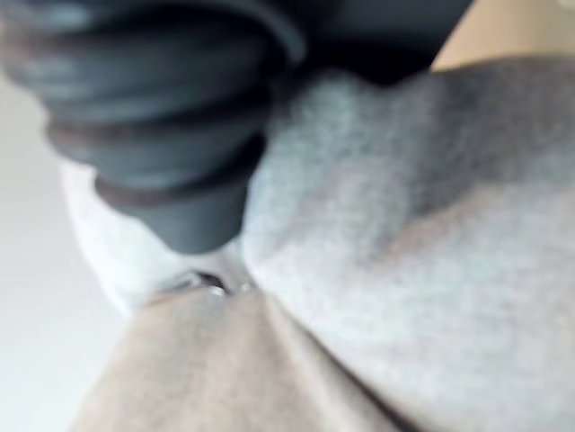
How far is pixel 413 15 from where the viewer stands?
0.204 feet

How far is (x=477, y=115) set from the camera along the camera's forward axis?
2.80 inches

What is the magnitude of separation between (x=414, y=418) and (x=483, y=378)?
0.020 m

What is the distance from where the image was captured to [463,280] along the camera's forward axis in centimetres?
6.1

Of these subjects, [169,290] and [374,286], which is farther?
[169,290]

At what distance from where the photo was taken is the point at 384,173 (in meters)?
0.071

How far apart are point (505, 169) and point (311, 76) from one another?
0.053 metres

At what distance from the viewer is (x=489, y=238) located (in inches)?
2.40

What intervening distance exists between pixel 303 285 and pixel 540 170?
62 millimetres

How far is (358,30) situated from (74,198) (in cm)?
9.8

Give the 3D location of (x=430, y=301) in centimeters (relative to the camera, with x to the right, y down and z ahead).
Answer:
(3.5, 1.7, 6.3)

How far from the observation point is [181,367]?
8.7cm

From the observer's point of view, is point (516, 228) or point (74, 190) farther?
point (74, 190)

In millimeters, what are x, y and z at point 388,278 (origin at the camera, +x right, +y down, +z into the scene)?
(26, 13, 66)

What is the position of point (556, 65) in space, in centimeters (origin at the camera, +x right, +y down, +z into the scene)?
(7.0, -4.1, 6.6)

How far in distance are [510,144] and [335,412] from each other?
80 mm

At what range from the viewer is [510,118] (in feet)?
0.222

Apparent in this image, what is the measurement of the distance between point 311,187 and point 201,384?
68 millimetres

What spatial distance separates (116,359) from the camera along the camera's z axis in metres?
0.098

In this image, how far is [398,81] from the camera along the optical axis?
79 millimetres

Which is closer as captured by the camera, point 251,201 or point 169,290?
point 251,201
